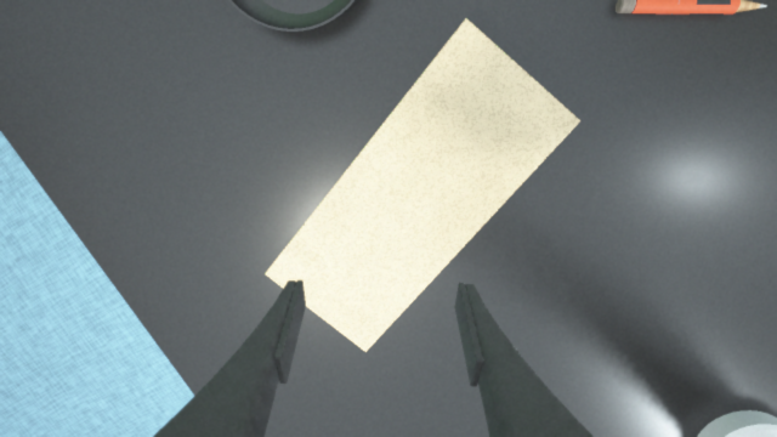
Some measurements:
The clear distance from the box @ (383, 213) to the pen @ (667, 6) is 8.3 cm.
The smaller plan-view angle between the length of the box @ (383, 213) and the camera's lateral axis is 51°.
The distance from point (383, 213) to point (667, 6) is 25.8 cm.
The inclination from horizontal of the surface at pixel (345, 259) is 0°.
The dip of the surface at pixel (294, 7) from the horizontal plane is 2°.
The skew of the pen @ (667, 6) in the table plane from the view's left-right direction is 2°.
